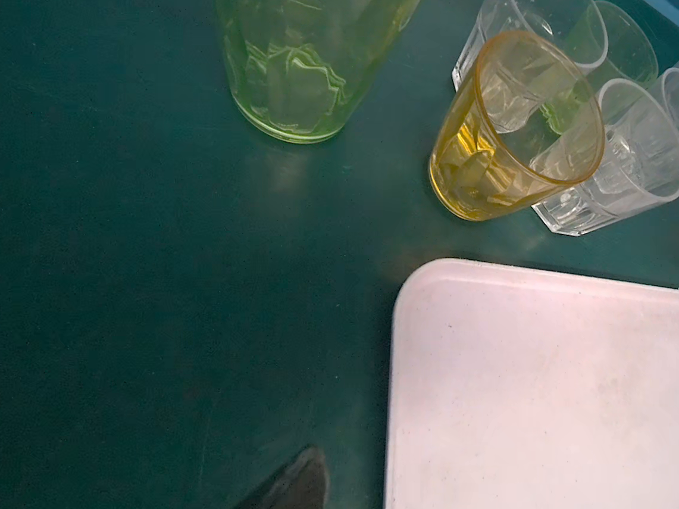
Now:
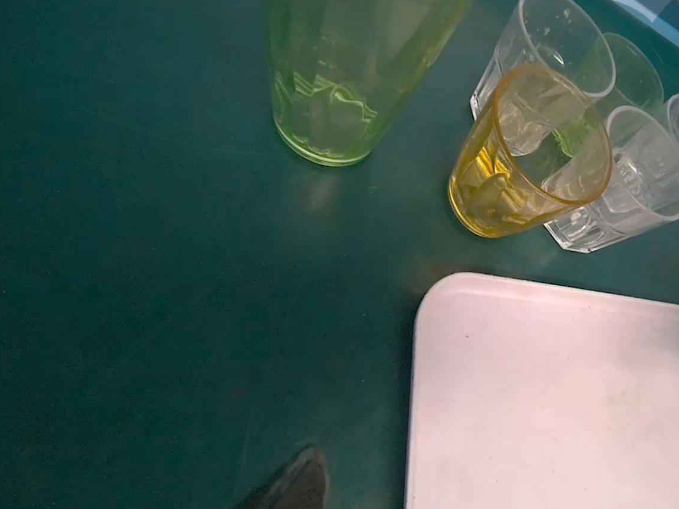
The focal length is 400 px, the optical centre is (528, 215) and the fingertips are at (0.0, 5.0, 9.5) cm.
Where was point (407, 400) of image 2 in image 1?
[385, 397]
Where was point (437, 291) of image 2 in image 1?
[417, 279]
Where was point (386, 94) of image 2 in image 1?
[354, 60]
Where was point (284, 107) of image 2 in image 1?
[237, 75]
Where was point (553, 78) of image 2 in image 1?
[540, 46]
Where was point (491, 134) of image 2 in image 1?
[473, 107]
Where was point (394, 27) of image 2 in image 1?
out of view
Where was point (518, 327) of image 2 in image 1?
[505, 315]
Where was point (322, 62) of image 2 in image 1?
[276, 20]
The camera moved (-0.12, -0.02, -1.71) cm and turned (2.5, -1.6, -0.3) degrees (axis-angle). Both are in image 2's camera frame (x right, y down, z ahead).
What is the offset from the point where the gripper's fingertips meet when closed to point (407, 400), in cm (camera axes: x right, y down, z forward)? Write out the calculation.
In image 1: (385, 397)
Lens distortion: small
Without the rotation = (385, 397) rotated by (-2.5, 1.6, 0.3) degrees = (394, 416)
Shift in y = 416 - 400 = 16 px
Pixels from centre = 416 - 215 = 201 px
Depth = (focal length · move down - pixels from centre · move ahead) / shift = (400 · (-0.02) - 201 · (-1.71)) / 16 = (-8 - (-343.71)) / 16 = 335.71 / 16 = 21.0 cm
Right of the camera ≈ -6.4 cm
Down from the camera ≈ 9.0 cm
Offset = (right, down, depth) - fingertips = (-6.4, 9.0, 21.0) - (0.0, 5.0, 9.5) = (-6.4, 4.0, 11.5) cm
If I closed now, would that point be between the fingertips? no
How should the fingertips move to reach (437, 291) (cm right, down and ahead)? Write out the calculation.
In image 1: (417, 279)
Lens distortion: small
Without the rotation = (417, 279) rotated by (-2.5, 1.6, 0.3) degrees = (428, 296)
Shift in x = 428 - 437 = -9 px, too small to triangulate
Depth by eye ≈ 24.1 cm
Right of the camera ≈ -5.5 cm
Down from the camera ≈ 4.2 cm
Offset = (right, down, depth) - fingertips = (-5.5, 4.2, 24.1) - (0.0, 5.0, 9.5) = (-5.5, -0.8, 14.6) cm
If I closed now, would that point be between the fingertips? no
